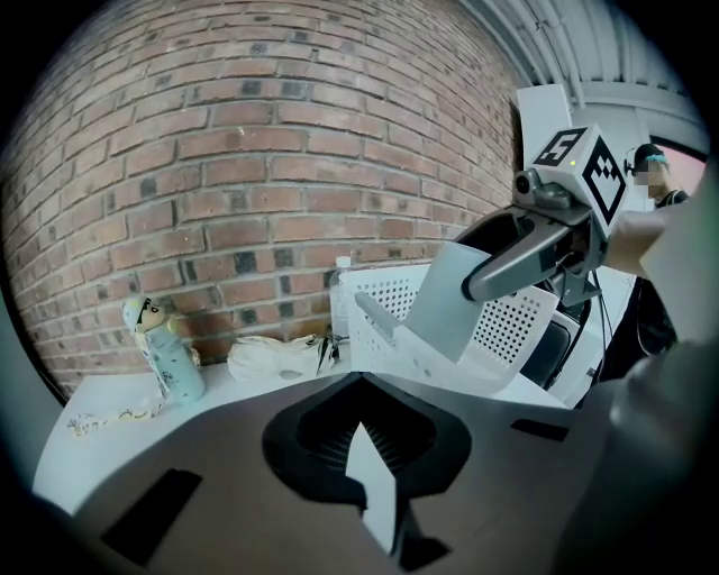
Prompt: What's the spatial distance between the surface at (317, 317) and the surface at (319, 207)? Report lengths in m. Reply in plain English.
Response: Measured in 3D, the distance from the surface at (317, 317) to the surface at (319, 207) is 0.25 meters.

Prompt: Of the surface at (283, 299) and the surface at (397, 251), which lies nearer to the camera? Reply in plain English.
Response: Depth-wise, of the surface at (283, 299) and the surface at (397, 251), the nearer is the surface at (283, 299).

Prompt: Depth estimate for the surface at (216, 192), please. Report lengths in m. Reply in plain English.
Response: Seen from the camera, the surface at (216, 192) lies at a depth of 0.22 meters.

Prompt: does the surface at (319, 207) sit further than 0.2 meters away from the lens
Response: Yes

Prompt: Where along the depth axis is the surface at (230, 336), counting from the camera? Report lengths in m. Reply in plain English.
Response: The camera is separated from the surface at (230, 336) by 0.32 meters.

